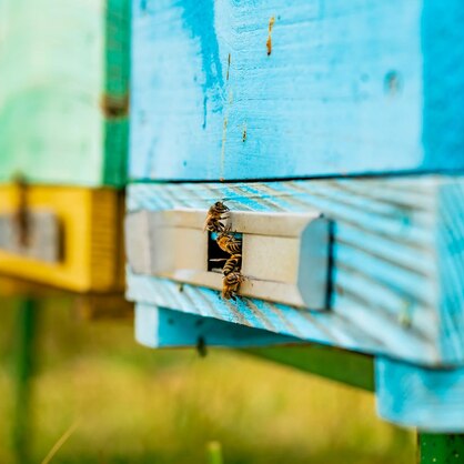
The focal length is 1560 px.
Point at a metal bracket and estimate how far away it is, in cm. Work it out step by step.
Position in the image: (263, 253)
Endpoints: (125, 238), (328, 264)
Apparent size = √((328 - 125)² + (264 - 238)²) = 205 px
True size ≈ 8.7 cm
Depth = focal length · true size / apparent size = 1560 · 8.7 / 205 = 66.2 cm
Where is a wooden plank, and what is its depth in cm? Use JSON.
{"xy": [371, 261], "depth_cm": 60.2}
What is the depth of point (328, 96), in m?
0.632
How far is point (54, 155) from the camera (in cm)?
94.5
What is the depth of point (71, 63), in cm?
92.0
